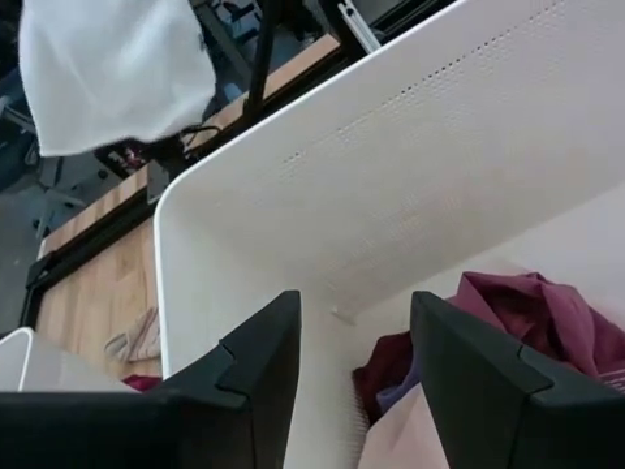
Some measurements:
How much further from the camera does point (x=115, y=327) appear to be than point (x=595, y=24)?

41.2 cm

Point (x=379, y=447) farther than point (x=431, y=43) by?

4.3 cm

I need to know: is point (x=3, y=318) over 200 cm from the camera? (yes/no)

yes

